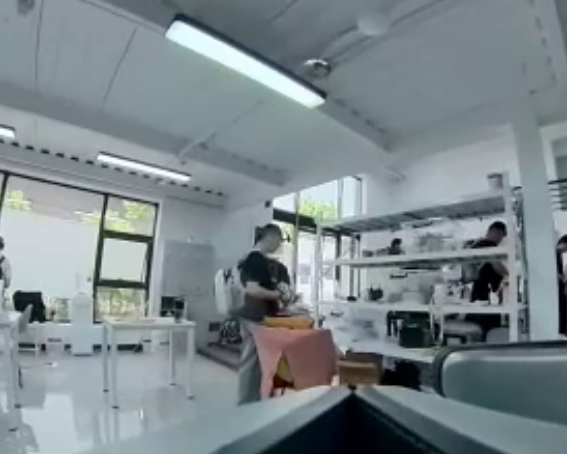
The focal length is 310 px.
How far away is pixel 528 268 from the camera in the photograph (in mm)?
2043

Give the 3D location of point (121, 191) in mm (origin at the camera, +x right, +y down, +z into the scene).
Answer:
(-2821, -599, 5292)

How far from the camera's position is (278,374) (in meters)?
2.346

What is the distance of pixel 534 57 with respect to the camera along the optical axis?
5.736 feet

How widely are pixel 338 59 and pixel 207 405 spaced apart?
10.965 ft

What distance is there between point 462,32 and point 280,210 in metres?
4.971

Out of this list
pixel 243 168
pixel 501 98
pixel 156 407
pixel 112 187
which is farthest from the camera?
pixel 112 187

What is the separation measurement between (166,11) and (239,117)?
155.3 cm

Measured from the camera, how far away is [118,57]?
242.2 cm

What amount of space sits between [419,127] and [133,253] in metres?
4.923

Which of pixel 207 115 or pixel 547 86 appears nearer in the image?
pixel 547 86

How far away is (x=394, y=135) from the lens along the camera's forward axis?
3373 mm

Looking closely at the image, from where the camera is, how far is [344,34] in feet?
5.744

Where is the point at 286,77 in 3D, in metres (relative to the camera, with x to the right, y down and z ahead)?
(-0.003, -1.011, 2.024)

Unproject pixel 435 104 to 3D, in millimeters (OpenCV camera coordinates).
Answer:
(1435, -1205, 2672)

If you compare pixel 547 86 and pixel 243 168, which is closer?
pixel 547 86

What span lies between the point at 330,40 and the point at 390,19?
626 mm

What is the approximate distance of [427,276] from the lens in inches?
96.12

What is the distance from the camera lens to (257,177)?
467.8 cm

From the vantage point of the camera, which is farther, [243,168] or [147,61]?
[243,168]

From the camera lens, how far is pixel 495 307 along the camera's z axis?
180.8cm

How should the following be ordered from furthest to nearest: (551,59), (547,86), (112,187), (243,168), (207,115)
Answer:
(112,187) → (243,168) → (207,115) → (547,86) → (551,59)

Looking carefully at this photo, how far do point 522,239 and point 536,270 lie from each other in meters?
0.307
